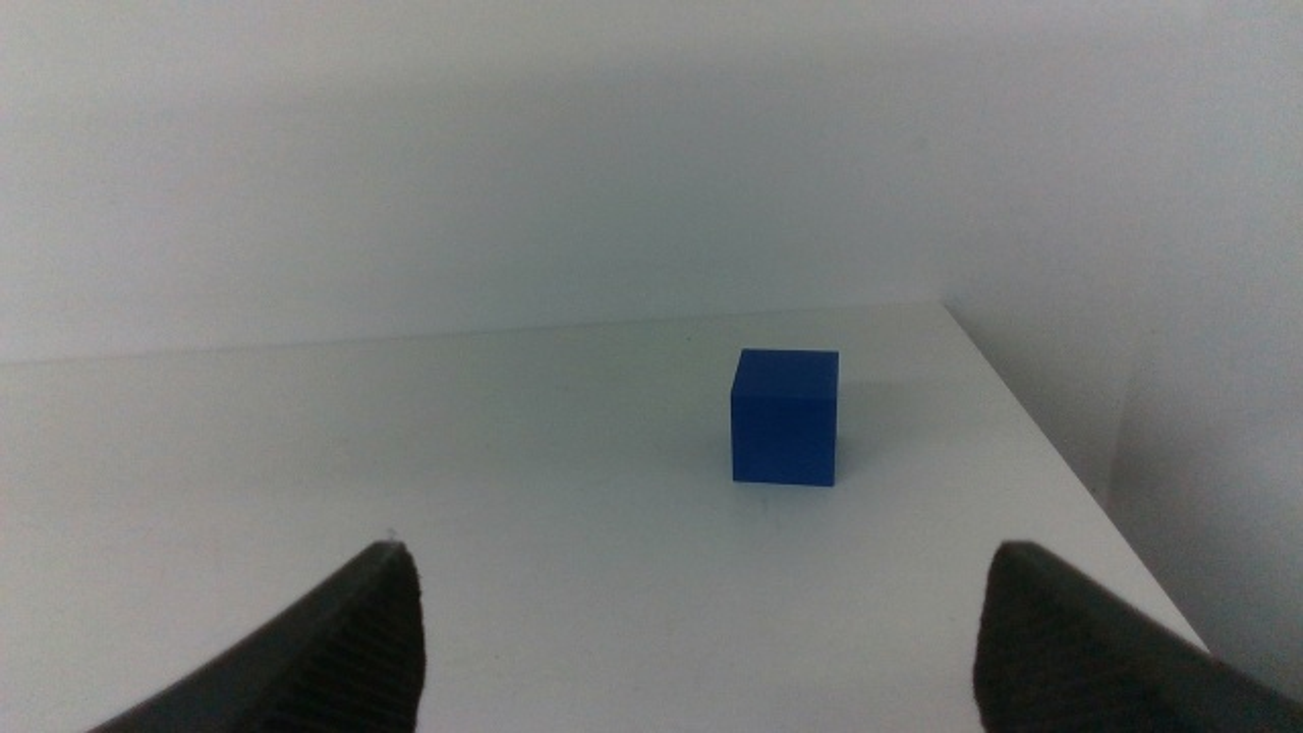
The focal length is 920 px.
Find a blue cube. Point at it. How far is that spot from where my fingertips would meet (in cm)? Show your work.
Where the fingertips would meet: pixel (694, 619), depth ≈ 11.9 cm
Blue cube: pixel (784, 383), depth ≈ 44.8 cm
Ahead = object depth - fingertip depth = 44.8 - 11.9 = 32.9 cm
Right of the fingertips ≈ 6.4 cm
Down from the fingertips ≈ -2.6 cm
Total distance = √(ahead² + right² + down²) = √(32.9² + 6.4² + (-2.6)²) = 33.6 cm
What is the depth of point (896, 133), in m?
0.60
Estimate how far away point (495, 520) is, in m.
0.45
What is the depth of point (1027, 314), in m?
0.66
